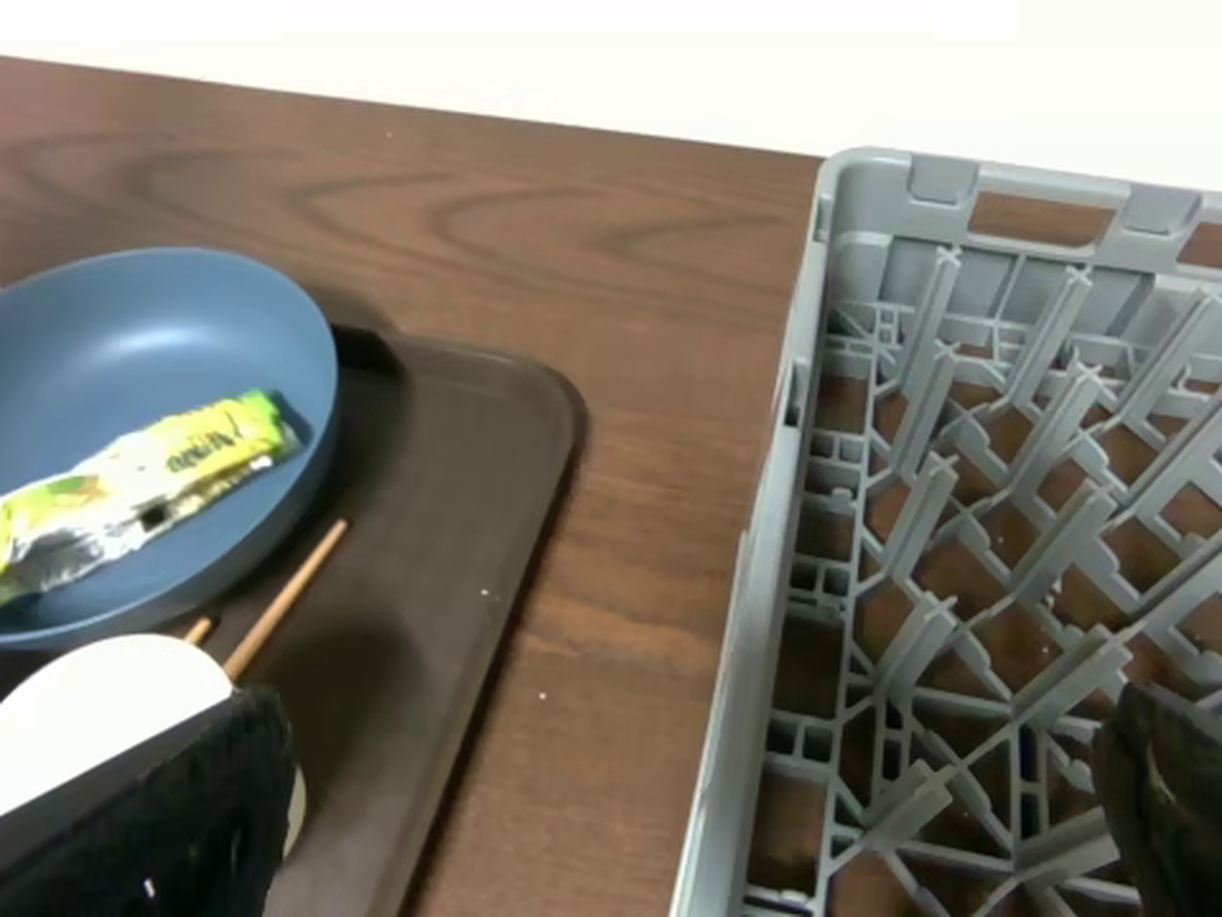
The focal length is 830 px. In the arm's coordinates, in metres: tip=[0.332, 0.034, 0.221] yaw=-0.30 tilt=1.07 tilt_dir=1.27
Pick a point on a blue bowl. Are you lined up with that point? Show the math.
Blue bowl: at (138, 334)
Going straight down, the gripper lands: below the image
Gap right in the image ~ -0.276 m
Gap up in the image ~ 0.264 m
Image right, in the arm's axes = (cos(yaw), sin(yaw)) = (cos(-0.30), sin(-0.30)) = (0.955, -0.296)
Image up, in the arm's axes = (-sin(yaw), cos(yaw)) = (0.296, 0.955)
Move = gap right * image right + gap up * image up = -0.276 * (0.955, -0.296) + 0.264 * (0.296, 0.955) = (-0.185, 0.334) m
Target = tip + move = (0.332, 0.034) + (-0.185, 0.334) = (0.147, 0.368) m
Length of the move = sqrt((-0.185)**2 + 0.334**2) = 0.382 m
Lined up (within 0.02 m)? 0.382 >= 0.02, so no
